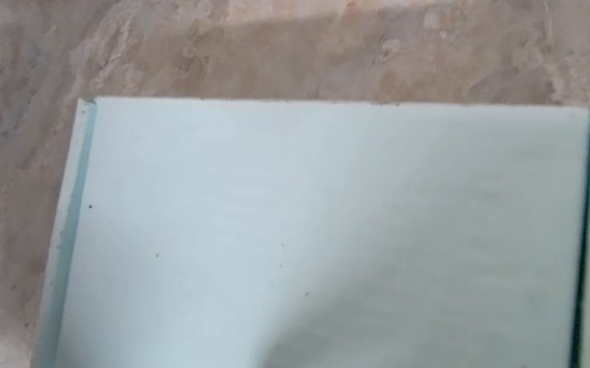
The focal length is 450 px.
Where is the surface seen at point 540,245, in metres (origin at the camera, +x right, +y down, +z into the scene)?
(0.044, 0.011, 0.072)

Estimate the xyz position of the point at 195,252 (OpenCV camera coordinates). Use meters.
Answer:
(-0.023, 0.016, 0.123)

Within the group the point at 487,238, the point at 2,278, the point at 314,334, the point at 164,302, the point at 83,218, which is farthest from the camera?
the point at 2,278

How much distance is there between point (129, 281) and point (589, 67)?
0.145m

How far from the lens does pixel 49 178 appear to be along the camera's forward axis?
23.4 centimetres

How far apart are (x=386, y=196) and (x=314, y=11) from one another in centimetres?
10.1

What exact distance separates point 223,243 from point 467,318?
6.3 centimetres

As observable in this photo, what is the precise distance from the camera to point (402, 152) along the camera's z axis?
91 mm

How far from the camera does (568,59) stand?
12.3cm

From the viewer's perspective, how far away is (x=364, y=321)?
92 millimetres

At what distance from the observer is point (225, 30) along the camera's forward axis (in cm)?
18.9

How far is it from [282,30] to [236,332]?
10.8cm

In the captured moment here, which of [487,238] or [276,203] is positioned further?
[276,203]

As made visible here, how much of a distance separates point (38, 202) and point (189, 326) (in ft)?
0.479

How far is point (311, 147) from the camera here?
10.5 centimetres

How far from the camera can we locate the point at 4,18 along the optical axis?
25.5 cm

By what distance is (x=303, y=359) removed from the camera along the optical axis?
0.100m

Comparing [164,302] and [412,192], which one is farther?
[164,302]

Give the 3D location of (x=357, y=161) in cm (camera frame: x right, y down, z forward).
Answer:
(1.4, -0.4, 9.7)

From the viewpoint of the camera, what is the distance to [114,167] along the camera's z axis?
0.481 ft

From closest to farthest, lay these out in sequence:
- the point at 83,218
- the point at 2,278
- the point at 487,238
the point at 487,238 < the point at 83,218 < the point at 2,278

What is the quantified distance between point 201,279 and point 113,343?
0.036 meters

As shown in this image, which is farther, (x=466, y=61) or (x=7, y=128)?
(x=7, y=128)
